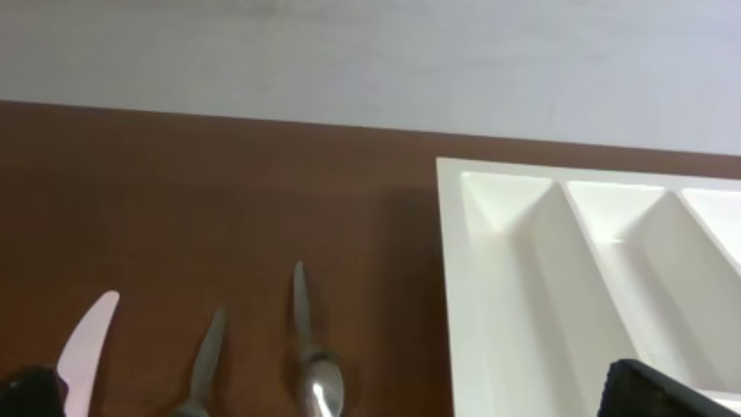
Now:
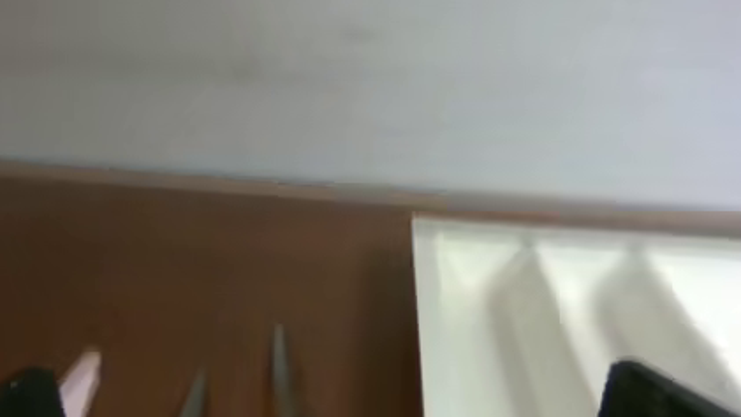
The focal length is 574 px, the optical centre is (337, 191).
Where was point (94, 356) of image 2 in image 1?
[111, 290]
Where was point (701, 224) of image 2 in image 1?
[739, 168]
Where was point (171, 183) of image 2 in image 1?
[188, 124]
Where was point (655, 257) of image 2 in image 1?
[692, 199]
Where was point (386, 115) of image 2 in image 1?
[410, 52]
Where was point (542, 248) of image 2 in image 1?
[573, 190]
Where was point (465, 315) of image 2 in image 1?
[491, 255]
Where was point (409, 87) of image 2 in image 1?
[434, 22]
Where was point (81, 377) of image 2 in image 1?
[99, 310]
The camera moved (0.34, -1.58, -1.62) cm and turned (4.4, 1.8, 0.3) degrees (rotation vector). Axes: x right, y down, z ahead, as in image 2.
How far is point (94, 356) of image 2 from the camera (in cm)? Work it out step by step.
Same point in image 1: (111, 290)
Lens distortion: small
With the camera's turn undone = (111, 290) rotated by (-4.4, -1.8, -0.3) degrees = (87, 339)
Disparity in y = 339 - 356 = -17 px
Pixels from centre = 339 - 191 = 148 px
Depth = (focal length × move down - pixels from centre × move ahead) / disparity = (574 × (-1.58) - 148 × (-1.62)) / (-17) = (-906.92 - (-239.76)) / (-17) = -667.16 / (-17) = 39.2 cm
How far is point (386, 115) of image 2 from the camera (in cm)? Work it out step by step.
Same point in image 1: (410, 52)
Lens distortion: small
With the camera's turn undone = (410, 52) rotated by (-4.4, -1.8, -0.3) degrees = (390, 98)
Disparity in y = 98 - 115 = -17 px
Pixels from centre = 98 - 191 = -93 px
Depth = (focal length × move down - pixels from centre × move ahead) / disparity = (574 × (-1.58) - (-93) × (-1.62)) / (-17) = (-906.92 - 150.66) / (-17) = -1057.58 / (-17) = 62.2 cm
